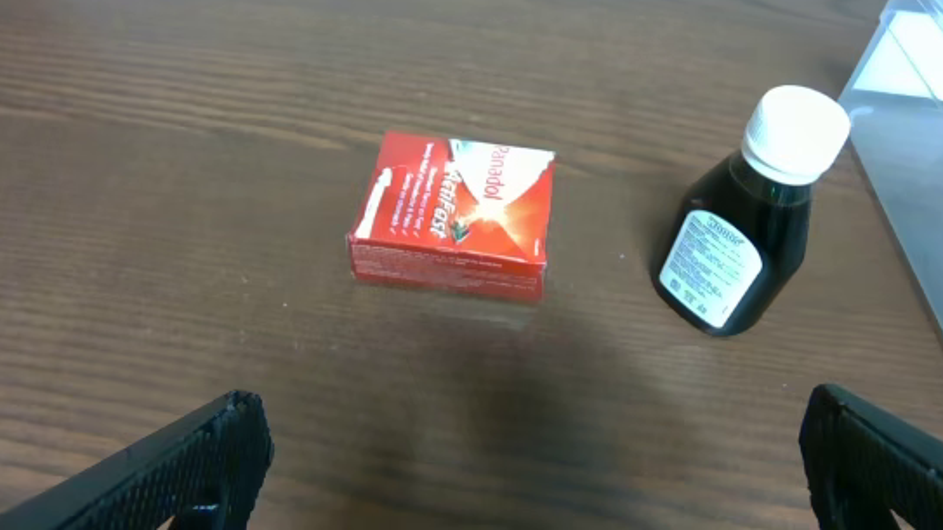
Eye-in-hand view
To aim the arm at the white cap, jog it 4 inches right and 1 inch up.
The red box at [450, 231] lies roughly 6 inches from the fingertips.
The camera depth at the white cap is 7 inches.
